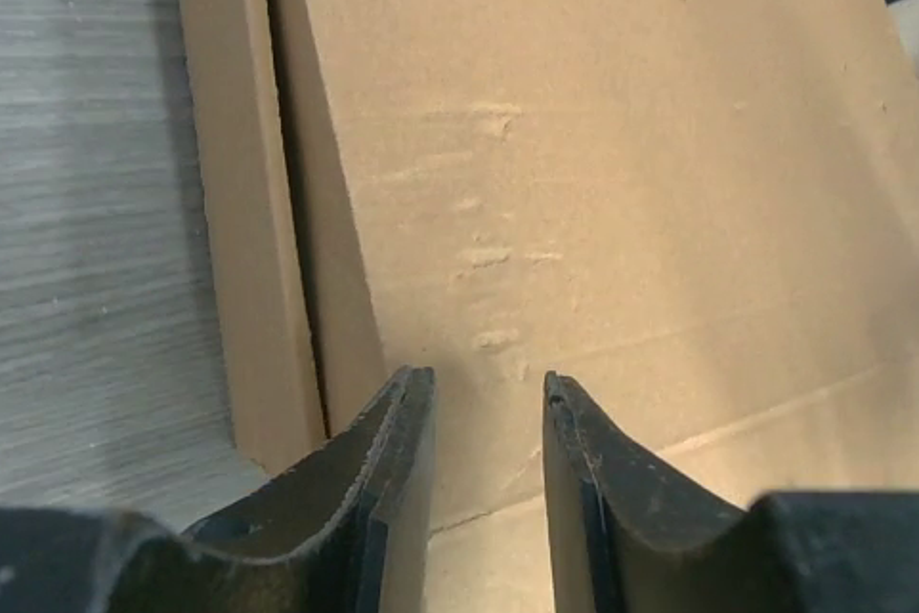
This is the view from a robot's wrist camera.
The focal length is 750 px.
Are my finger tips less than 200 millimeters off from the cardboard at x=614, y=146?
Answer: Yes.
